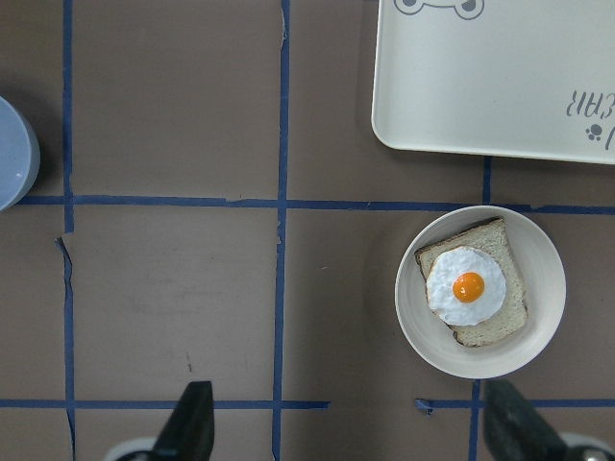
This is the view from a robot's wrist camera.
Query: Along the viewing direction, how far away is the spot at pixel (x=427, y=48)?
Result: around 51.1 cm
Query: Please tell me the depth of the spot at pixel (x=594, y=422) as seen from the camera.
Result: around 55.2 cm
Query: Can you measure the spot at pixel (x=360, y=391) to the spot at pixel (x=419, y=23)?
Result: around 43.5 cm
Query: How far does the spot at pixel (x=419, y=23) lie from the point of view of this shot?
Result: around 50.9 cm
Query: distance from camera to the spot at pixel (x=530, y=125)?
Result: around 52.2 cm
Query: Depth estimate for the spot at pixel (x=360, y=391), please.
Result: around 53.4 cm
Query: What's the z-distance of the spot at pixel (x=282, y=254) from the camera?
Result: around 51.9 cm
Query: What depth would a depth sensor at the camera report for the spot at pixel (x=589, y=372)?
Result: around 54.8 cm
